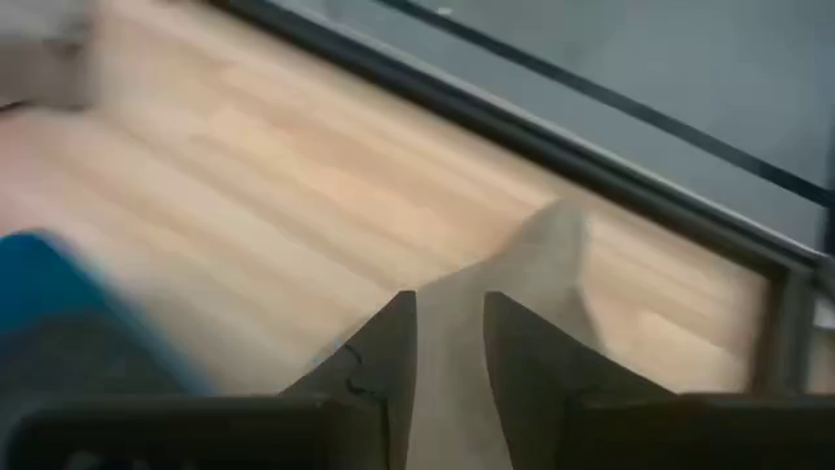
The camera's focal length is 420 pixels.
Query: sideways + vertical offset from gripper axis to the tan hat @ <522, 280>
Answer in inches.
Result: Right: 2.4 in; down: 2.7 in.
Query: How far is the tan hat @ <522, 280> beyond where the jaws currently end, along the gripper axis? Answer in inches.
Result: 6.2 in.
